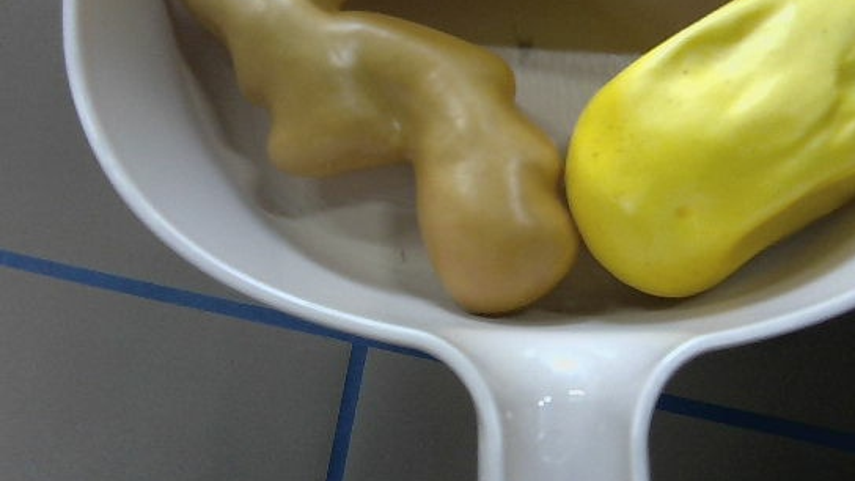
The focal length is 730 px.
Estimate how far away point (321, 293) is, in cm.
15.1
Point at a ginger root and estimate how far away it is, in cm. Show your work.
Location: (362, 90)
Endpoints: (311, 177), (424, 27)
Span in pixels = √((424 - 311)² + (177 - 27)²) = 188 px
Physical span ≈ 4.7 cm
Depth = focal length × physical span / span in pixels = 730 × 4.7 / 188 = 18.2 cm
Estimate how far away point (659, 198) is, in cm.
15.6
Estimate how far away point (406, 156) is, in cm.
17.1
